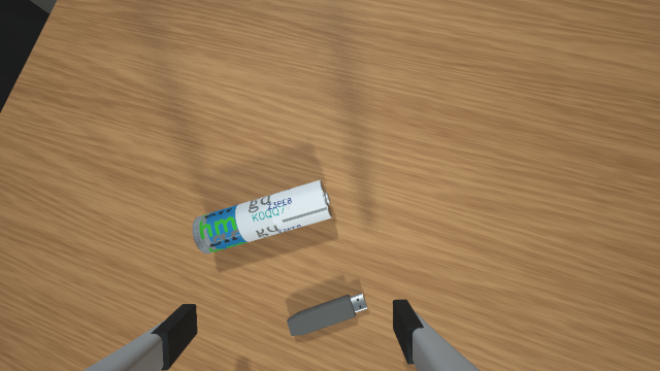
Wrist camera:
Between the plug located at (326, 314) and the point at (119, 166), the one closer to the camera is the plug located at (326, 314).
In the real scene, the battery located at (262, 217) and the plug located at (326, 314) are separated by 5.8 cm, point to point.
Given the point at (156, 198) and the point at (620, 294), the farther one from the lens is the point at (156, 198).
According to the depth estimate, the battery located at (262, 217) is 14.3 cm from the camera.
